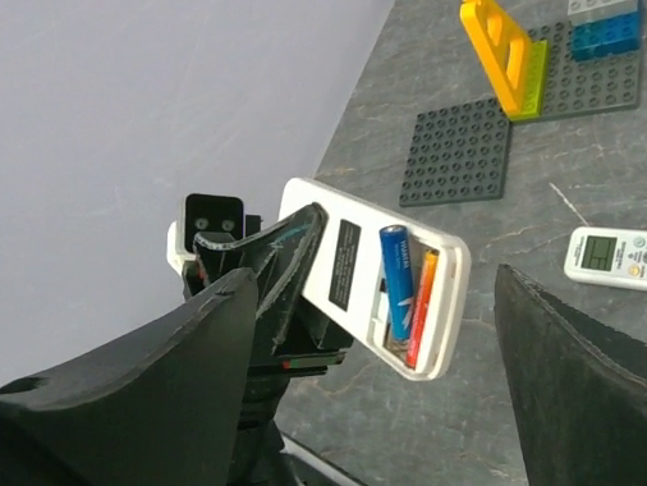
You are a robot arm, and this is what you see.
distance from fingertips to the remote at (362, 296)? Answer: The remote at (362, 296) is 0.074m away.
